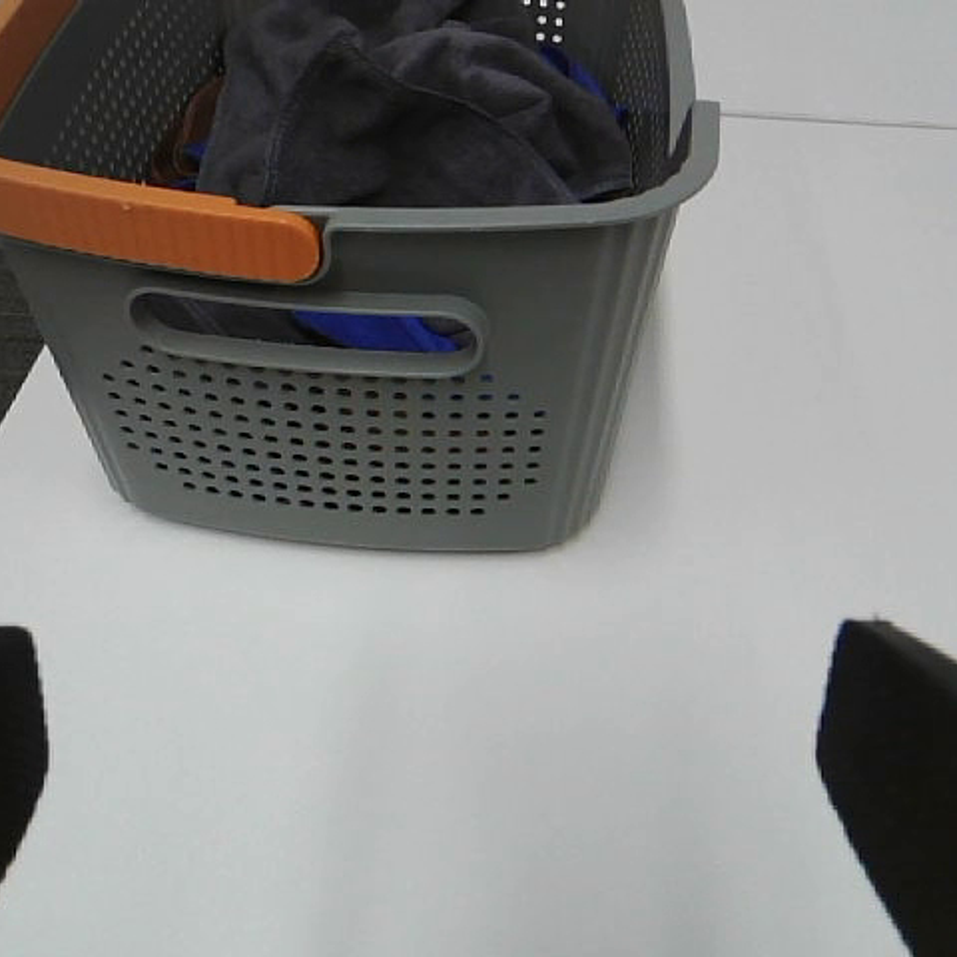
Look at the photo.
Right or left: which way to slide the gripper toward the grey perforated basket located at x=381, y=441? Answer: Looks like left.
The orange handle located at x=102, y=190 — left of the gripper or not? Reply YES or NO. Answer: YES
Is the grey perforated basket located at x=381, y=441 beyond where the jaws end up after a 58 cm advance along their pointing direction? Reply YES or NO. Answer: NO
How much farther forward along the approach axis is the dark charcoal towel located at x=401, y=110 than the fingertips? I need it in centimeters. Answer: The dark charcoal towel located at x=401, y=110 is 36.9 cm ahead.
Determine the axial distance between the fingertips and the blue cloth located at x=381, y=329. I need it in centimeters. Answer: Approximately 33.6 cm.
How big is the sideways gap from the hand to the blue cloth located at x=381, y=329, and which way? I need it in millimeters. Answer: For the blue cloth located at x=381, y=329: 20 mm to the left.
